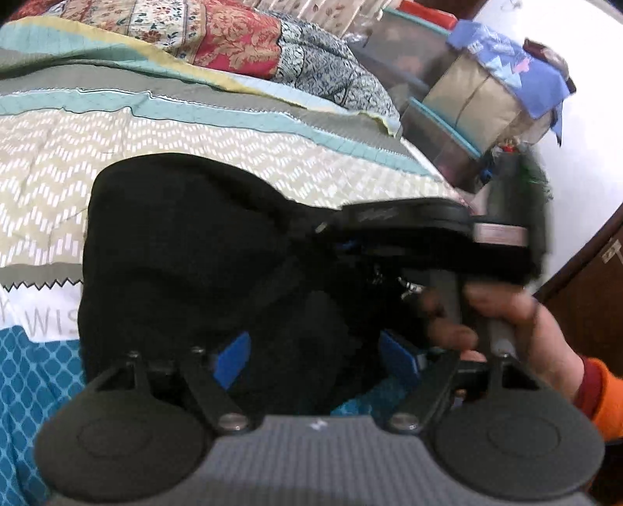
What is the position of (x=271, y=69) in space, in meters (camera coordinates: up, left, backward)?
(0.515, 0.120, -0.617)

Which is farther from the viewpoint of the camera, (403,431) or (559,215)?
(559,215)

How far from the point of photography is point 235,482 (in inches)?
1.58

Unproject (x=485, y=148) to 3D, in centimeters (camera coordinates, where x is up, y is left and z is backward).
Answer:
(40.0, -56.2, -79.4)

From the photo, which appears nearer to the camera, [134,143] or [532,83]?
[134,143]

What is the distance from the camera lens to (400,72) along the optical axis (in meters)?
1.00

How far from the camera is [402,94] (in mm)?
993

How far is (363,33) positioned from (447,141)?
87.5cm

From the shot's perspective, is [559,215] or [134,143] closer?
[134,143]

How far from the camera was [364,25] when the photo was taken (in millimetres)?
1115

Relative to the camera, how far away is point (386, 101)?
853 millimetres

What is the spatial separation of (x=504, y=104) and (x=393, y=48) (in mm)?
658

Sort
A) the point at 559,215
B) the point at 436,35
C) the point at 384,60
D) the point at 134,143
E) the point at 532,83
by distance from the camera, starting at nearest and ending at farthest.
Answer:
1. the point at 134,143
2. the point at 532,83
3. the point at 436,35
4. the point at 384,60
5. the point at 559,215

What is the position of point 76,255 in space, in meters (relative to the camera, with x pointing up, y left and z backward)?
(0.009, 0.179, -0.159)

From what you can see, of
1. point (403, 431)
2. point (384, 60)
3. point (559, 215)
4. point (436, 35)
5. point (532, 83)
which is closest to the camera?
point (403, 431)

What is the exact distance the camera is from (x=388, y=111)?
860mm

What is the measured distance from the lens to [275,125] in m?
0.46

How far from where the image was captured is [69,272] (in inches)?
5.82

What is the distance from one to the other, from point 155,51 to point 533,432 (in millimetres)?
704

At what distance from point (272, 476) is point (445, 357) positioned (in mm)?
71

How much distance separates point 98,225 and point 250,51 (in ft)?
2.12

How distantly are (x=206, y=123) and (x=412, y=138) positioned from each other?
32.83 inches

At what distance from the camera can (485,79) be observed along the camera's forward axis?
72.0cm
